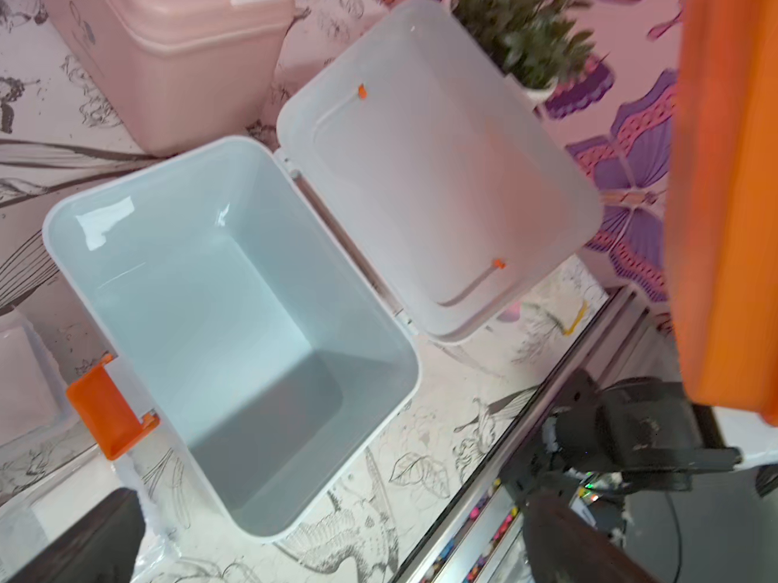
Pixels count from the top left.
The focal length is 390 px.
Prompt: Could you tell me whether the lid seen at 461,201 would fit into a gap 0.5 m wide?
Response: yes

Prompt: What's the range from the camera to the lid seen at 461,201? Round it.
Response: I'd say 31 cm.

